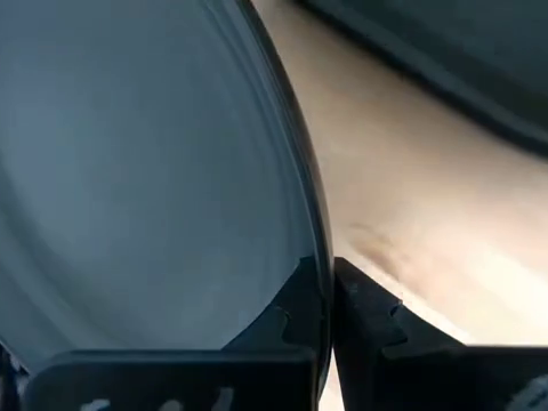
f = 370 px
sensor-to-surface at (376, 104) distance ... 6 in
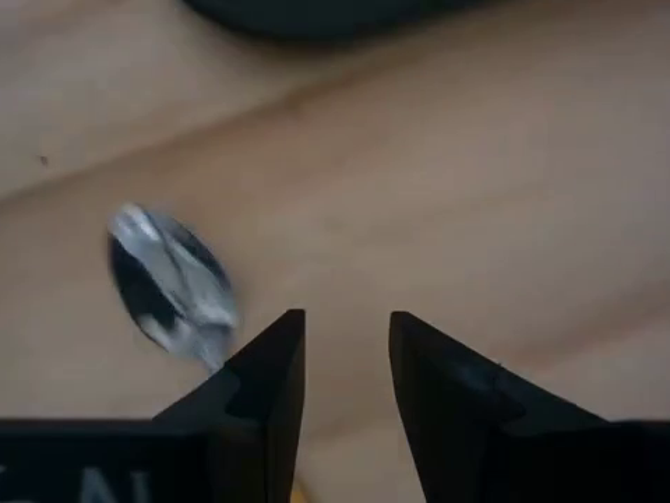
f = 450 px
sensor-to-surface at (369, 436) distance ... 7 in
